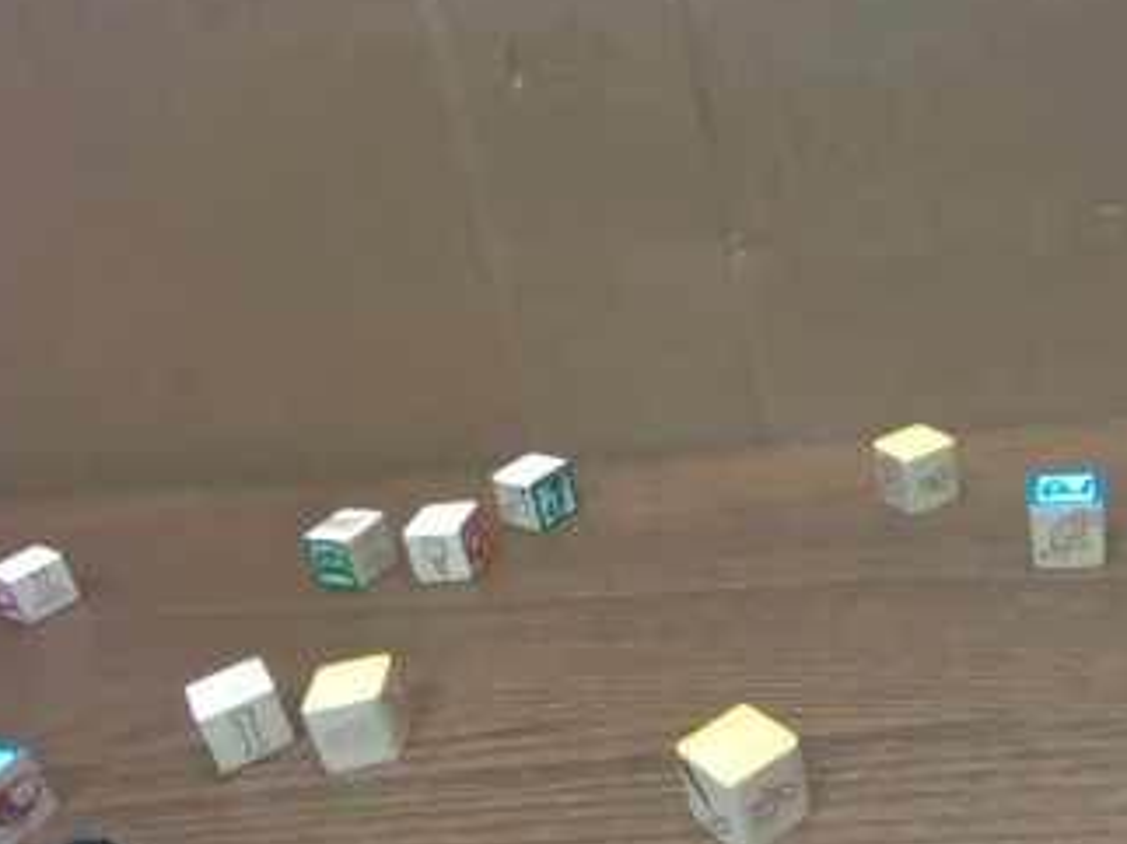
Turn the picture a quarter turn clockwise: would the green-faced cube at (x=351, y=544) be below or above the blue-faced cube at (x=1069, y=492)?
above
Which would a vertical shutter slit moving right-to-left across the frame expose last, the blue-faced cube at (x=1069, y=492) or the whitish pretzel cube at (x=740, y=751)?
the whitish pretzel cube
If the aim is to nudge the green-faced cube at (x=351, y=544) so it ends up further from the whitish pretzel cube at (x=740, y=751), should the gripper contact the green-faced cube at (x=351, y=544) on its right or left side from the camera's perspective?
right
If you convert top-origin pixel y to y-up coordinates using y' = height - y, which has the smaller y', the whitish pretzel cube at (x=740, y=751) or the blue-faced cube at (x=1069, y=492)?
the whitish pretzel cube
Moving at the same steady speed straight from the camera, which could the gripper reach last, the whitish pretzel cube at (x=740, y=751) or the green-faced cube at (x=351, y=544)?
the green-faced cube
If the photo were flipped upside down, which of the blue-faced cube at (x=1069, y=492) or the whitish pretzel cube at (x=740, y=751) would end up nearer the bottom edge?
the blue-faced cube
